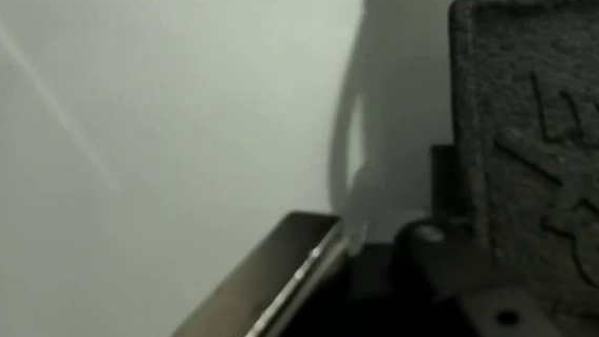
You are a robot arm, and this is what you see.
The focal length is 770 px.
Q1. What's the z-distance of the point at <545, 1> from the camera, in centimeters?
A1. The camera is 18.0 centimeters from the point at <545, 1>.

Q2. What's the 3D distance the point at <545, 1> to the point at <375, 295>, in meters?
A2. Looks like 0.098 meters.

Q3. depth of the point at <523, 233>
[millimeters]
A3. Roughly 156 millimeters.

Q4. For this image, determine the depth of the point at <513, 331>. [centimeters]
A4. 9.1 centimeters, roughly.

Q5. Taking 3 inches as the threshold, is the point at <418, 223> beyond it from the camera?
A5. Yes

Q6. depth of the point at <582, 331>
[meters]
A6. I'd estimate 0.145 meters.

